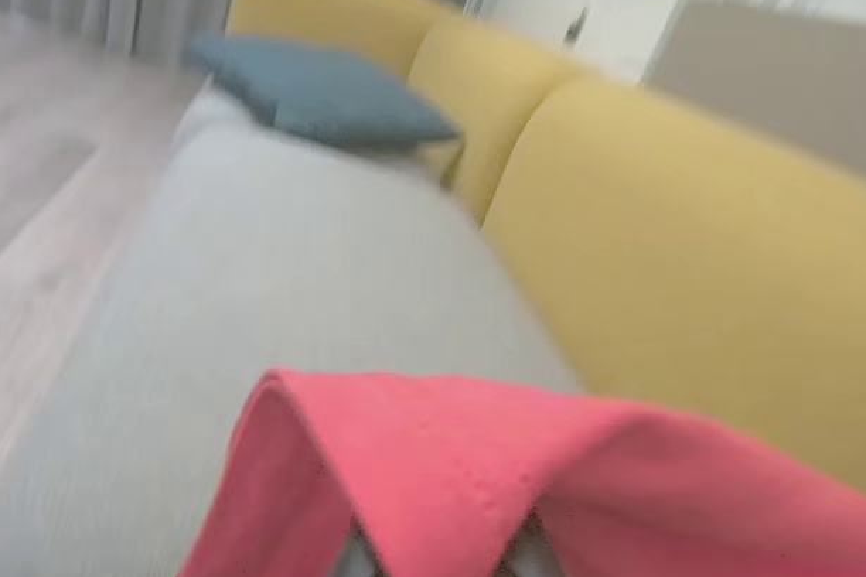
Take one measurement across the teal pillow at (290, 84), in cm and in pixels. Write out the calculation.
True span ~ 61.7 cm
Endpoints: (188, 54), (455, 133)
Span in pixels = sqrt((455 - 188)**2 + (133 - 54)**2) = 278 px
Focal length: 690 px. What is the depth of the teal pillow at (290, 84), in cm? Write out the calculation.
Distance = focal length * true span / span in pixels = 690 * 61.7 / 278 = 153.1 cm
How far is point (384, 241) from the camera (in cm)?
99.1
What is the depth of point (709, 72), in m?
1.394
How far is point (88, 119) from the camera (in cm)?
213.0
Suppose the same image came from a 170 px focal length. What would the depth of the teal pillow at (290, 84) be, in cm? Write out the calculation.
Distance = focal length * true span / span in pixels = 170 * 61.7 / 278 = 37.7 cm
